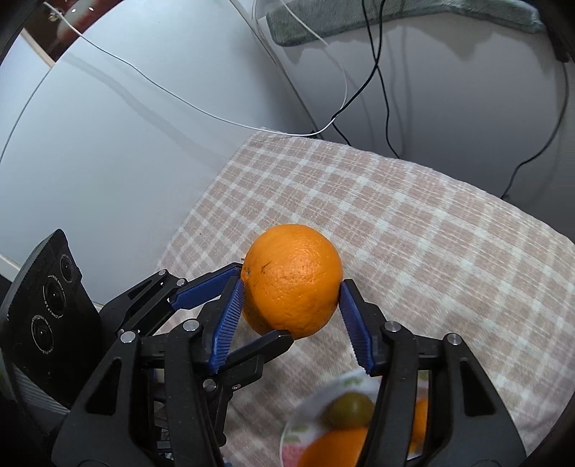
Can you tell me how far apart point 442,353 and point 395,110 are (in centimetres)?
39.2

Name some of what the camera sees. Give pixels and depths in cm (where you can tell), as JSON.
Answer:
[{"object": "green fruit", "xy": [350, 410], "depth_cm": 10.9}, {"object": "flowered plate", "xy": [298, 428]}]

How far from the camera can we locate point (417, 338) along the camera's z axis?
0.217 ft

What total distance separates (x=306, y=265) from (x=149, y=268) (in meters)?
0.393

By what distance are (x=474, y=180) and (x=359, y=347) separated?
41.5 cm

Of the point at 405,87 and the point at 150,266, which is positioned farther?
the point at 150,266

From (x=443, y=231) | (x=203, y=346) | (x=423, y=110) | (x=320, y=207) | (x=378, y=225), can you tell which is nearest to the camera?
(x=203, y=346)

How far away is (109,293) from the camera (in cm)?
31.7

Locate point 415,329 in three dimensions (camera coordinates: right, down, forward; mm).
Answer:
(108, 88, 152)

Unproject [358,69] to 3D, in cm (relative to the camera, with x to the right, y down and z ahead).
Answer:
(11.7, -26.4, 29.0)

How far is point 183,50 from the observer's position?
249 millimetres

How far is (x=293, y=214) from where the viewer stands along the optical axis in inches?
10.68

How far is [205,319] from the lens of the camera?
79 millimetres

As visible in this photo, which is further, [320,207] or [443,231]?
[320,207]

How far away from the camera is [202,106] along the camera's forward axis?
327mm

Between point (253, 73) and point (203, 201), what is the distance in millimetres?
275

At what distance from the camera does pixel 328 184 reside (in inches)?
10.44

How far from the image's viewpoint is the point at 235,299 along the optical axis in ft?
0.331
